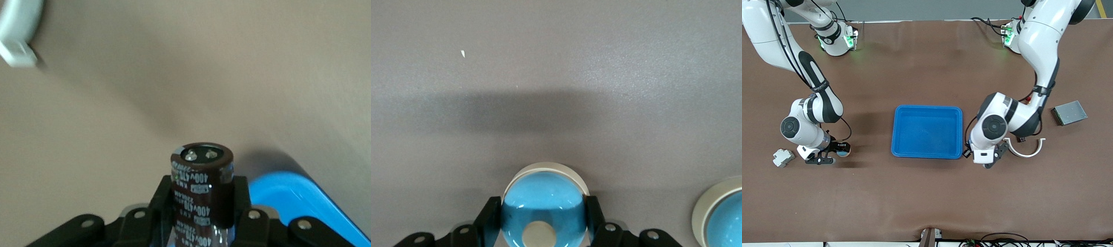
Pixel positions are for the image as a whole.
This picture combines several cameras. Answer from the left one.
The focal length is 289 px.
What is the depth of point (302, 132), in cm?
24.9
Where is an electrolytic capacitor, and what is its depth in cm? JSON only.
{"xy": [200, 198], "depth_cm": 12.6}
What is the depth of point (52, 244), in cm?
9.7
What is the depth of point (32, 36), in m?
0.248
